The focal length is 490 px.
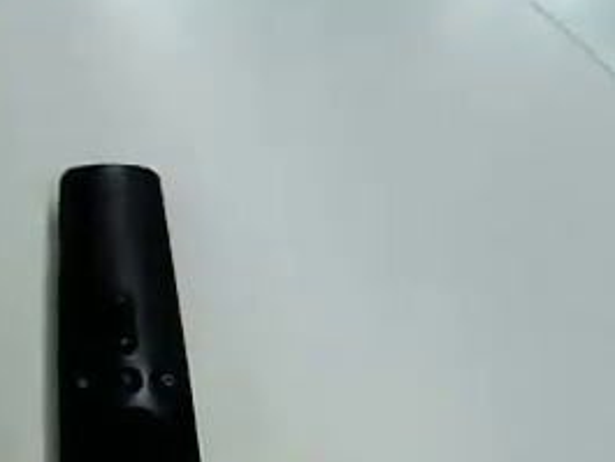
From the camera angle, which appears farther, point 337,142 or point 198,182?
point 337,142

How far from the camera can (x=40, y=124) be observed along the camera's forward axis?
0.196 meters

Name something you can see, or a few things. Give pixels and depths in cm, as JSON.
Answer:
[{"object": "black remote", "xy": [121, 395], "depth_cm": 11.6}, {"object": "white table", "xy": [439, 184], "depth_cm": 22.2}]

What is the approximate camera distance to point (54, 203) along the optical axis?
0.170 m

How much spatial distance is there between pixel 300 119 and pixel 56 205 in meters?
0.118

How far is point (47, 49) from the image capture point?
0.776 ft

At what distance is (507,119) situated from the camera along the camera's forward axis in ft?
0.906

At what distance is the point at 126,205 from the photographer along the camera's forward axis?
0.500 feet

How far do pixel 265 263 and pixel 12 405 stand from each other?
9.8cm

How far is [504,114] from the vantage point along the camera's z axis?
0.915 ft

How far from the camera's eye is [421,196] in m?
0.214

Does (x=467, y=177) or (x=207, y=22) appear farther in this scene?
(x=207, y=22)

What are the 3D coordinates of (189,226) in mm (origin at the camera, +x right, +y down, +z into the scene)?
(-44, -2, 177)

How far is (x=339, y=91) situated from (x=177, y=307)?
0.509ft

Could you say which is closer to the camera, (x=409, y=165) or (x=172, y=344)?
(x=172, y=344)

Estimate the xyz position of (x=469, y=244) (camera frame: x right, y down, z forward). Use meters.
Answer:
(0.071, 0.004, 0.203)

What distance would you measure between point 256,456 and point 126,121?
154 millimetres

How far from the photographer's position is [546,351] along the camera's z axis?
17.9cm
